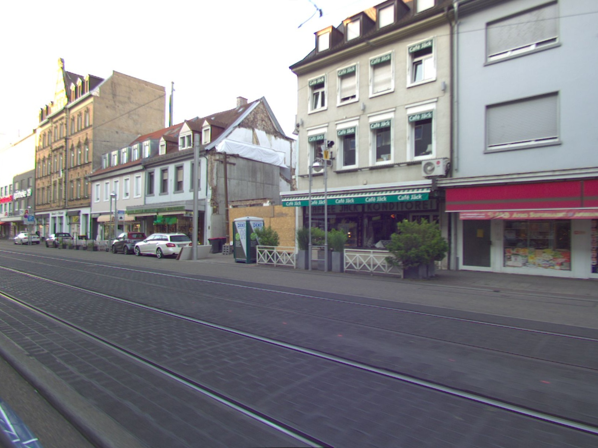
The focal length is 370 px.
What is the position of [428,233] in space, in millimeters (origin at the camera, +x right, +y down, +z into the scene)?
(4401, 328, 12755)

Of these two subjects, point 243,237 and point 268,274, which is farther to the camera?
point 243,237

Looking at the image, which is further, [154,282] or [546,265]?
[546,265]

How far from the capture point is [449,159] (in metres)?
15.6

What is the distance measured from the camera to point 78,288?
941 centimetres

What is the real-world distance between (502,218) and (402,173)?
4.53 meters

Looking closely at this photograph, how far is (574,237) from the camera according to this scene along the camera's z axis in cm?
1274

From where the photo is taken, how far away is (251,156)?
95.5 ft

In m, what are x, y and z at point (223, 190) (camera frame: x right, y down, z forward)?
(-5.51, -2.39, 27.03)

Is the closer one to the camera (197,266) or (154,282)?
(154,282)

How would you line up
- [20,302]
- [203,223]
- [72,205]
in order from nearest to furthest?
[20,302] → [203,223] → [72,205]

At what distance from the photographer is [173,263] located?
19227 mm

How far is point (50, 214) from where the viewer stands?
49193 mm

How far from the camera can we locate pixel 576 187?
11.6 m

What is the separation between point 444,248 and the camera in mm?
12674

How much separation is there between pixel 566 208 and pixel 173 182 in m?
25.9

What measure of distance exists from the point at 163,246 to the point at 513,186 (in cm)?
1804

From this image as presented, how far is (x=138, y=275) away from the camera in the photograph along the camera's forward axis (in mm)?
12185

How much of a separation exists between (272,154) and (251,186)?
3.70 m

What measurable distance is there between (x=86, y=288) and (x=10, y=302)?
1.99 meters

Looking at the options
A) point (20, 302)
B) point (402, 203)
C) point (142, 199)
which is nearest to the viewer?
point (20, 302)

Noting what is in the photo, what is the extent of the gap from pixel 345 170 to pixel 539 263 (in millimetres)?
9106

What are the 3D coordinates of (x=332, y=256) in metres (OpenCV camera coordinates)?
(1.40, 1.35, 15.82)
